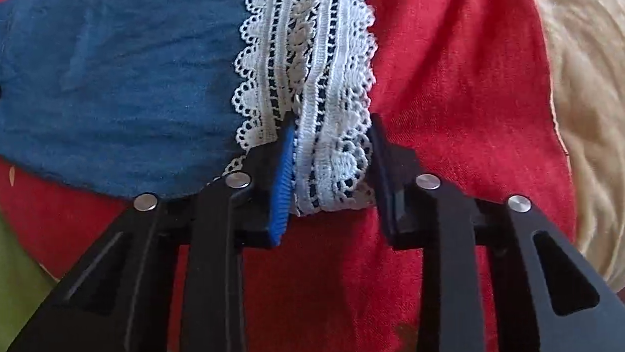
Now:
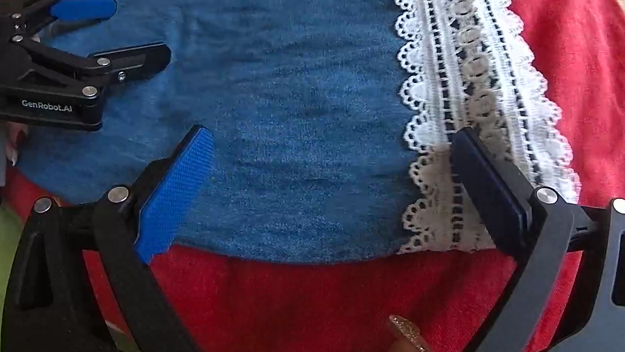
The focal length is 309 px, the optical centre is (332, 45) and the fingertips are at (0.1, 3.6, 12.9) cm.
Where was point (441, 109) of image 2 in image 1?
[266, 77]
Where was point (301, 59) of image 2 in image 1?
[168, 34]
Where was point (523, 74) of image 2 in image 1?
[348, 40]
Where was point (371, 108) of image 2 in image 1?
[210, 76]
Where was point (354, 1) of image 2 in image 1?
out of view
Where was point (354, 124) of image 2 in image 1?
[195, 89]
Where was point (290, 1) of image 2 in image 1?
out of view
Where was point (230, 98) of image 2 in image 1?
[113, 70]
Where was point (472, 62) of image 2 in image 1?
[297, 31]
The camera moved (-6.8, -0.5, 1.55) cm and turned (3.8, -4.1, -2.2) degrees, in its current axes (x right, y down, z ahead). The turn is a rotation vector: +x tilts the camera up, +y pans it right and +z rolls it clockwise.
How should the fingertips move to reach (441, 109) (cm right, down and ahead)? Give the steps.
Match in image 1: (266, 77)
Lens distortion: small
With the camera's turn undone = (266, 77) rotated by (-3.8, 4.1, 2.2) degrees = (287, 95)
Parallax in x = 287 - 441 = -154 px
Pixels from centre = 287 - 332 = -45 px
Depth = (focal length * move right - pixels from centre * move ahead) / parallax = (309 * (-6.8) - (-45) * 1.55) / (-154) = (-2101.2 - (-69.75)) / (-154) = -2031.45 / (-154) = 13.2 cm
Right of the camera ≈ 4.9 cm
Down from the camera ≈ 2.9 cm
From the fingertips = (right, down, depth) - fingertips = (4.9, 2.9, 13.2) - (0.1, 3.6, 12.9) = (4.8, -0.7, 0.3) cm
Between the fingers? maybe
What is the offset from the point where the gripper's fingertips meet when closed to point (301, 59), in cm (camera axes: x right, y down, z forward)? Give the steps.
Match in image 1: (168, 34)
Lens distortion: too large to triangulate
Depth ≈ 15.4 cm
Right of the camera = (x - centre x) * depth / focal length = (301 - 332) * 15.4 / 309 = -1.5 cm
Down from the camera = (y - centre y) * depth / focal length = (59 - 45) * 15.4 / 309 = 0.7 cm
From the fingertips = (right, down, depth) - fingertips = (-1.5, 0.7, 15.4) - (0.1, 3.6, 12.9) = (-1.6, -2.9, 2.5) cm
Between the fingers? no
